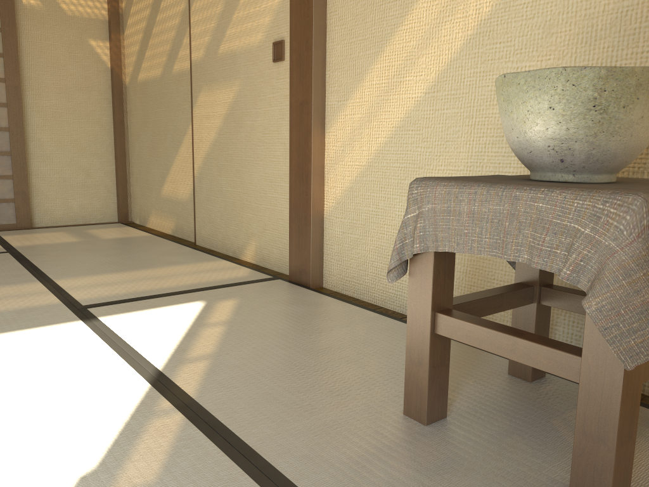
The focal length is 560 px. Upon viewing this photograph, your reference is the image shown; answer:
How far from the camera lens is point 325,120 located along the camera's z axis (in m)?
2.61

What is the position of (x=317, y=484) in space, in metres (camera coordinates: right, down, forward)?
(-0.01, 0.48, 1.11)

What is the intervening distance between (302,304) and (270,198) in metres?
0.85

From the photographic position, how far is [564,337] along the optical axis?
175cm

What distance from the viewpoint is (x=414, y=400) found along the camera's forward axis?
1.38m

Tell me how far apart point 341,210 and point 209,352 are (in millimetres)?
1013

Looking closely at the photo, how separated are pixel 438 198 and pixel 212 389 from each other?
808mm

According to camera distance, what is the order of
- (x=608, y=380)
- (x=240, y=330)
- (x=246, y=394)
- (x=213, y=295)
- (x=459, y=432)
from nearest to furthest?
(x=608, y=380)
(x=459, y=432)
(x=246, y=394)
(x=240, y=330)
(x=213, y=295)

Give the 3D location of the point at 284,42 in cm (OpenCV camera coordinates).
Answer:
(-20, -101, 282)

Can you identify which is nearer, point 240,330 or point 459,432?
point 459,432

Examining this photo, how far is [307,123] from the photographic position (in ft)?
8.51

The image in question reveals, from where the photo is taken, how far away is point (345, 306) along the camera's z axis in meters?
2.37

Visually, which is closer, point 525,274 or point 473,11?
point 525,274

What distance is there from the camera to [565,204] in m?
1.01

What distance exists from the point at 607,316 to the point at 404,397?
0.60 metres

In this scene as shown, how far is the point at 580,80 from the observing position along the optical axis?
3.51 feet

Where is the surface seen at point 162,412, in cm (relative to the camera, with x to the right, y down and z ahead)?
(-41, 42, 141)

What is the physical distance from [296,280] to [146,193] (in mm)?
2369

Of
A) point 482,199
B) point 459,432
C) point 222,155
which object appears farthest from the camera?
point 222,155

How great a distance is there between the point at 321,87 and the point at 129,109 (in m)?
2.79

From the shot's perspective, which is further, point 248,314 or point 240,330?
point 248,314

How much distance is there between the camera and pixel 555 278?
1.76 metres

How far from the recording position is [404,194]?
2.25m
